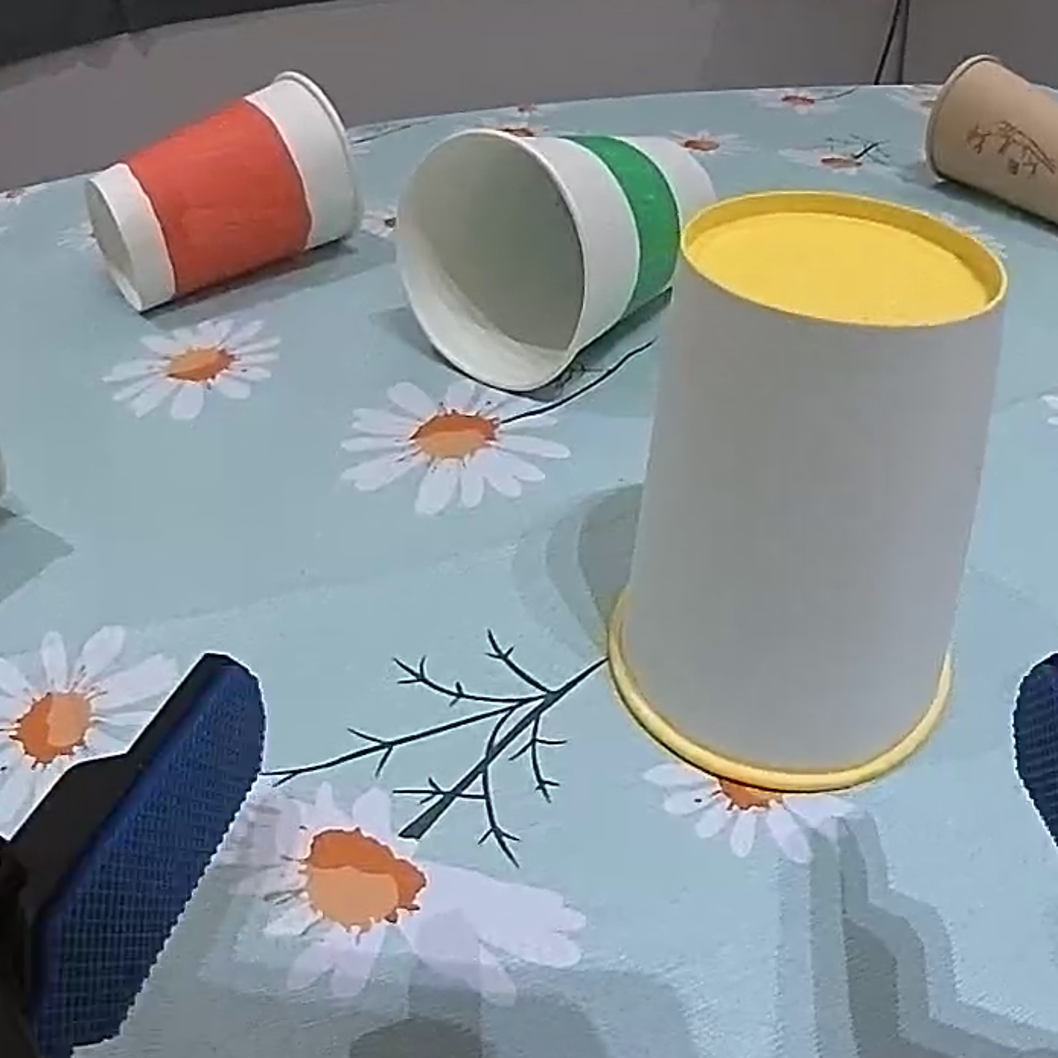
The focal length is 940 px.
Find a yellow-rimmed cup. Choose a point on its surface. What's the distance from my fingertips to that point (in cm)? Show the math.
Where the fingertips would meet: pixel (632, 647), depth ≈ 13.1 cm
Yellow-rimmed cup: pixel (813, 475), depth ≈ 13.5 cm
Forward = object depth − fingertip depth = 13.5 − 13.1 = 0.4 cm
Right of the fingertips ≈ 2.6 cm
Down from the fingertips ≈ -2.4 cm
Total distance = √(forward² + right² + down²) = √(0.4² + 2.6² + (-2.4)²) = 3.6 cm
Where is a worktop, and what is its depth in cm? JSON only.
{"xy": [790, 1008], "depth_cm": 12.5}
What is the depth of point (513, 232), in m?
0.282
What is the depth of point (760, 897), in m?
0.143
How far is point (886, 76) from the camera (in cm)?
123.1
